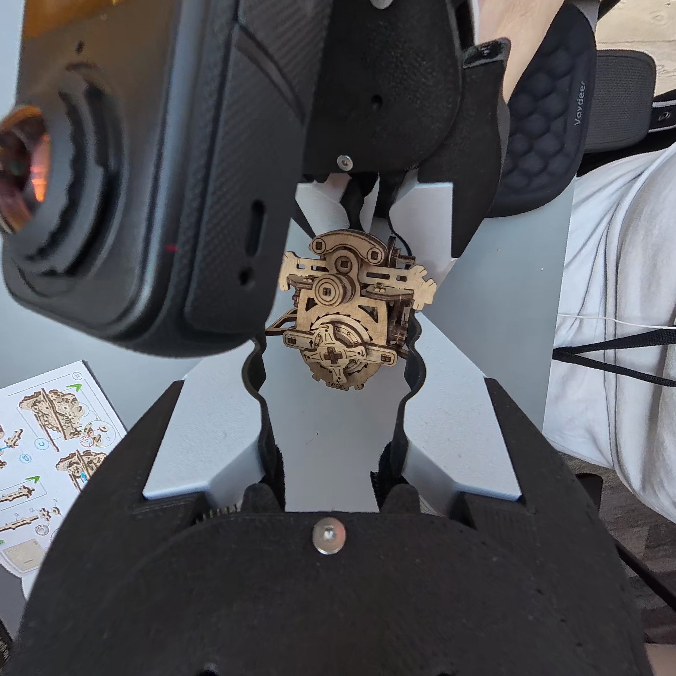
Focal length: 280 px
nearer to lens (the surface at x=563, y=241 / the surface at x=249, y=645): surface at x=249, y=645
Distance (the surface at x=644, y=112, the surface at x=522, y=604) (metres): 0.53
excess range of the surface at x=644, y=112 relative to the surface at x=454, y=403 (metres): 0.25
